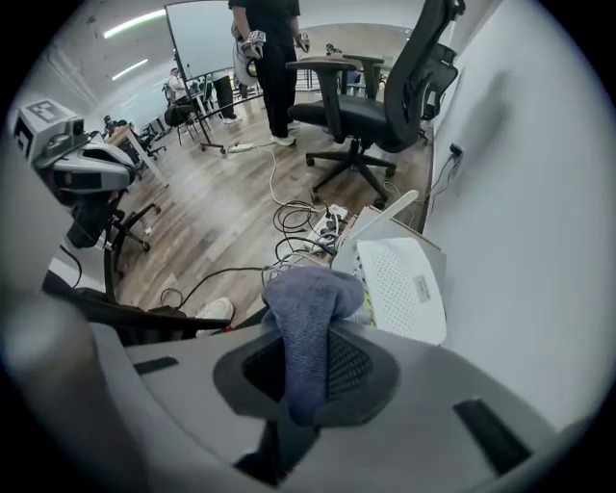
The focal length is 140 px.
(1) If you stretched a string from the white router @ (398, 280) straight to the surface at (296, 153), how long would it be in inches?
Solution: 50.9in
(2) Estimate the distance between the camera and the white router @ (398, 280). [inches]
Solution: 7.3in
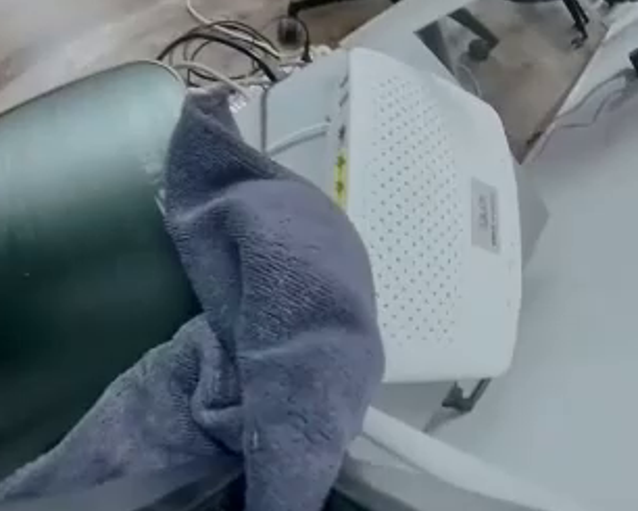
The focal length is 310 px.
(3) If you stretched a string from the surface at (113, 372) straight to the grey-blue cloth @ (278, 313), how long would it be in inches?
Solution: 2.3in
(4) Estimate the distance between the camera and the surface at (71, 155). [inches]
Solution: 3.6in
